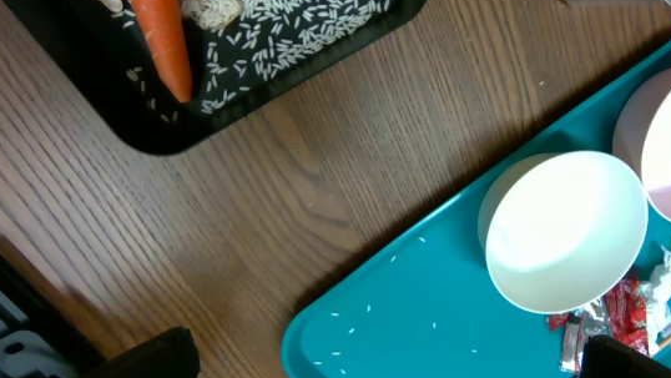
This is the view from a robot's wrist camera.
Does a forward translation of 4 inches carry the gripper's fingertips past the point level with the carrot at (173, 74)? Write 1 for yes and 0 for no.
0
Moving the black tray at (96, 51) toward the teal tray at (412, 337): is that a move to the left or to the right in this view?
right
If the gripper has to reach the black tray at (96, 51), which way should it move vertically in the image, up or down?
up
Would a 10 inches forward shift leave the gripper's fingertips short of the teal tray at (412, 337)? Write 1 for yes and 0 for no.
0
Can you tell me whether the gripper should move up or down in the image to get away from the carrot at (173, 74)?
down
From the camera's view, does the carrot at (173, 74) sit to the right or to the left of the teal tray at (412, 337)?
left
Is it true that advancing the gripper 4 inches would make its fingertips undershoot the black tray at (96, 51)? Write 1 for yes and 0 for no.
1
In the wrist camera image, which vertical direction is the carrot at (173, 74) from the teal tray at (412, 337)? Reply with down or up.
up
